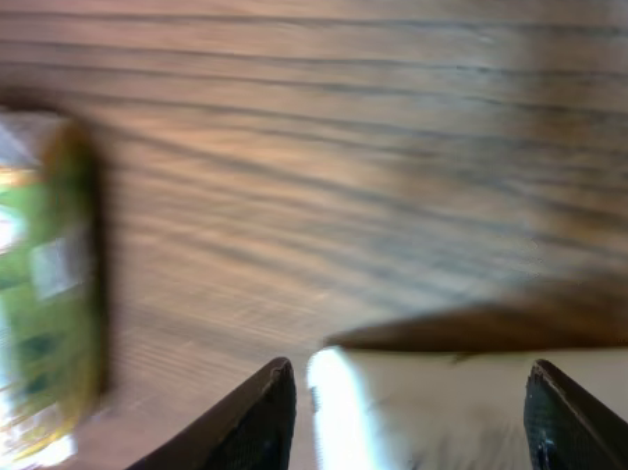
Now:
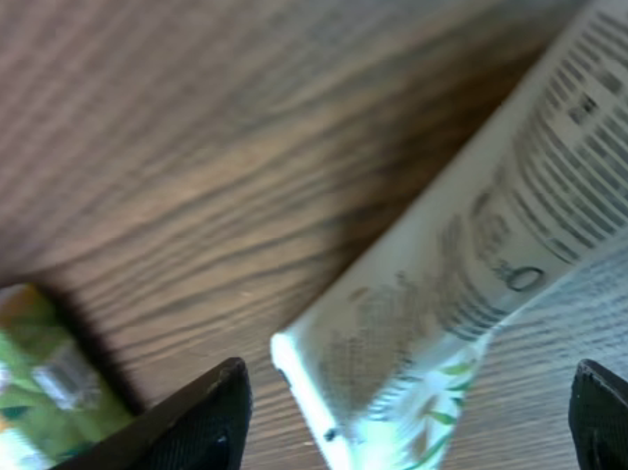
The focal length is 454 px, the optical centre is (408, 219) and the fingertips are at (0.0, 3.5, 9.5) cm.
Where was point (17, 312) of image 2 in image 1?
[58, 162]
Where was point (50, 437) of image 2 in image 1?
[20, 321]
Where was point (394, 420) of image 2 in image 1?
out of view
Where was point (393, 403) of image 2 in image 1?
out of view
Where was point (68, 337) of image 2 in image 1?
[89, 215]
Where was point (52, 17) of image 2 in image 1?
out of view
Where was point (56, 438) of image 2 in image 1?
[25, 324]
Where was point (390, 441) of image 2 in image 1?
out of view
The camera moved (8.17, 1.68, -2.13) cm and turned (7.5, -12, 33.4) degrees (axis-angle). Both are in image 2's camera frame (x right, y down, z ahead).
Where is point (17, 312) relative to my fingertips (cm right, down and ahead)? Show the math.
Match in image 1: (58, 162)
Lens distortion: small
Corrected for the turn = (58, 162) rotated by (-7.5, 12, -33.4) degrees = (220, 378)
Disparity in x = 220 - 17 = 203 px
Pixels from centre = 220 - 408 = -188 px
Depth = (focal length * move right - pixels from centre * move ahead) / disparity = (454 * 8.17 - (-188) * (-2.13)) / 203 = (3709.18 - 400.44) / 203 = 3308.74 / 203 = 16.3 cm
Right of the camera ≈ -14.2 cm
Down from the camera ≈ 3.4 cm
Offset = (right, down, depth) - fingertips = (-14.2, 3.4, 16.3) - (0.0, 3.5, 9.5) = (-14.2, -0.1, 6.8) cm
Between the fingers? no
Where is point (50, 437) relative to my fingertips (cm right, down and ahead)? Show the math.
Match in image 1: (20, 321)
Lens distortion: small
Corrected for the turn = (20, 321) rotated by (-7.5, 12, -33.4) degrees = (261, 528)
Disparity in x = 261 - 50 = 211 px
Pixels from centre = 261 - 408 = -147 px
Depth = (focal length * move right - pixels from centre * move ahead) / disparity = (454 * 8.17 - (-147) * (-2.13)) / 211 = (3709.18 - 313.11) / 211 = 3396.07 / 211 = 16.1 cm
Right of the camera ≈ -12.9 cm
Down from the camera ≈ 7.9 cm
Offset = (right, down, depth) - fingertips = (-12.9, 7.9, 16.1) - (0.0, 3.5, 9.5) = (-12.9, 4.4, 6.6) cm
Between the fingers? no
